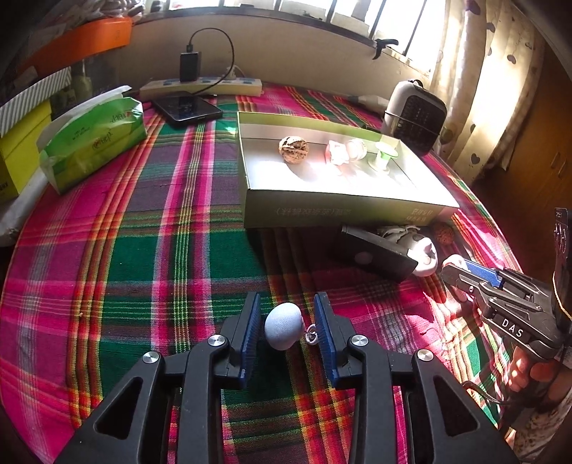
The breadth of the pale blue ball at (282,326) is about 2.3 cm.
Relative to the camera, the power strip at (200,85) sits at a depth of 32.2 cm.
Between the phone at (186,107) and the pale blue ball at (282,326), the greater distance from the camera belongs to the phone.
